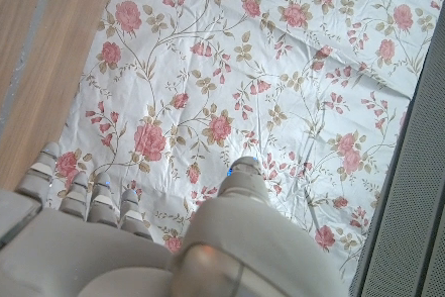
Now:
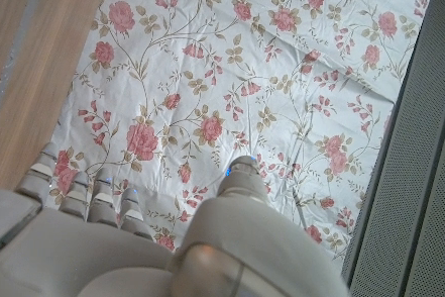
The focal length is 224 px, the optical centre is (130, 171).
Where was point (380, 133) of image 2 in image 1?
[396, 130]
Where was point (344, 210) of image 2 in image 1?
[358, 210]
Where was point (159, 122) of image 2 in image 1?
[167, 122]
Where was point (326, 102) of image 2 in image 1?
[338, 99]
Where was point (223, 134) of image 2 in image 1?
[232, 134]
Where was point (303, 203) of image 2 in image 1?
[315, 203]
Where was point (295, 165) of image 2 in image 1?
[306, 164]
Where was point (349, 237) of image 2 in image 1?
[364, 238]
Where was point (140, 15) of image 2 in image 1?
[147, 14]
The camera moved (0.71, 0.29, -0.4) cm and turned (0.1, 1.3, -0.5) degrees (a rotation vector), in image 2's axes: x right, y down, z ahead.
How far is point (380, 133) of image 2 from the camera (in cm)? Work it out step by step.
Match in image 1: (396, 130)
Lens distortion: small
Without the rotation = (396, 130) rotated by (-0.1, -1.3, 0.5) degrees = (384, 134)
Shift in x = 384 − 380 = 4 px, too small to triangulate
Depth by eye ≈ 63.7 cm
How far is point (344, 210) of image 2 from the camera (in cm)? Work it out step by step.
Match in image 1: (358, 210)
Lens distortion: small
Without the rotation = (358, 210) rotated by (-0.1, -1.3, 0.5) degrees = (348, 211)
Shift in x = 348 − 344 = 4 px, too small to triangulate
Depth by eye ≈ 63.6 cm
